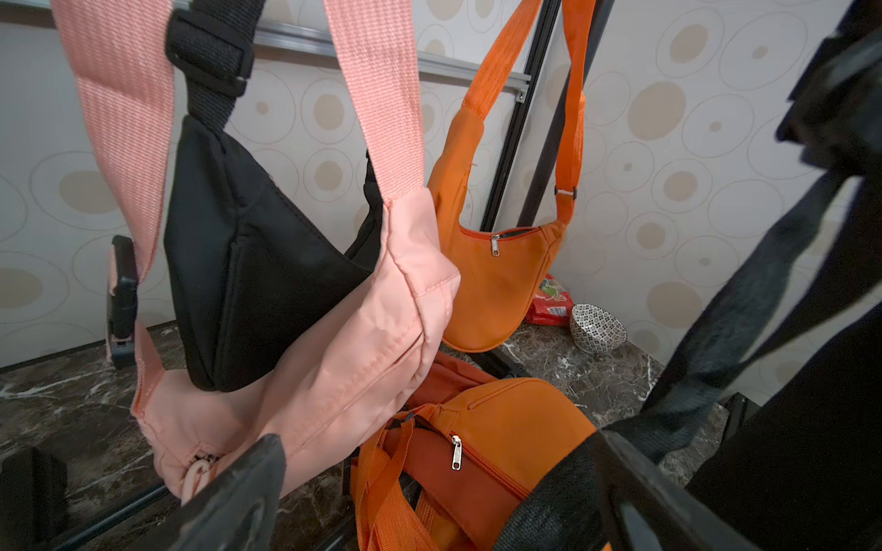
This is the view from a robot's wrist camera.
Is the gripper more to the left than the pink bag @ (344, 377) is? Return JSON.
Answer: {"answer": false}
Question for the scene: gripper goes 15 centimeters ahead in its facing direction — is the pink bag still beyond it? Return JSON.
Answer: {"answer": false}
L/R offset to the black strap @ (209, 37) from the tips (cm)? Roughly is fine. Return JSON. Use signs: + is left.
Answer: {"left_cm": 10}
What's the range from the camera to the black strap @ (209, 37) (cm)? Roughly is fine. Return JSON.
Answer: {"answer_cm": 13}
